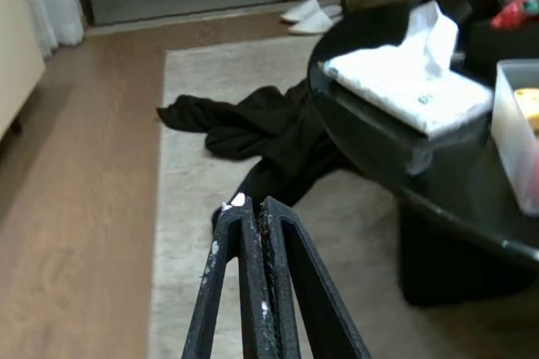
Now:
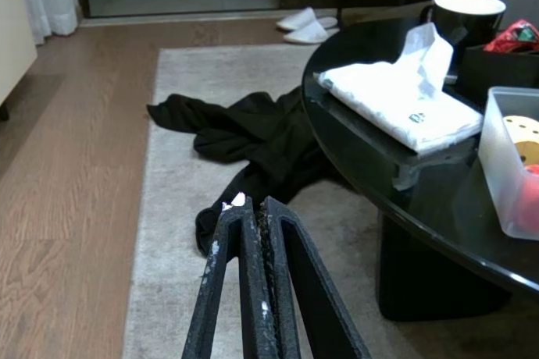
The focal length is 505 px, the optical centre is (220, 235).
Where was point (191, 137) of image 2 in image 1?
[202, 137]
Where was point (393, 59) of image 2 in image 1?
[398, 42]
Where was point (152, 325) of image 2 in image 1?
[175, 326]
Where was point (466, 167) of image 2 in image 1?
[479, 146]
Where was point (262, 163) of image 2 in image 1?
[274, 157]
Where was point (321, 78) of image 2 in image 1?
[326, 67]
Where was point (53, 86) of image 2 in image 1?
[63, 96]
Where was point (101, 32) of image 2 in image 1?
[108, 39]
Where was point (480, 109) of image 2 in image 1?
[490, 86]
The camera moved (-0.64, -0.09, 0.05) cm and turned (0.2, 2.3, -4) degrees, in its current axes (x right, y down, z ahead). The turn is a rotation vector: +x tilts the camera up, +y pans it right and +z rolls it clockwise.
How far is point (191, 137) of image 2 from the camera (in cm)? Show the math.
In image 1: (202, 137)
Lens distortion: small
Corrected for the turn = (202, 137) rotated by (-0.2, -2.3, 4) degrees = (189, 137)
Shift in x = 189 − 191 = -2 px, too small to triangulate
Depth ≈ 139.0 cm
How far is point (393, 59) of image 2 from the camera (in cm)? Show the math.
In image 1: (398, 42)
Lens distortion: small
Corrected for the turn = (398, 42) rotated by (-0.2, -2.3, 4) degrees = (388, 59)
Shift in x = 388 − 393 = -5 px, too small to triangulate
Depth ≈ 72.3 cm
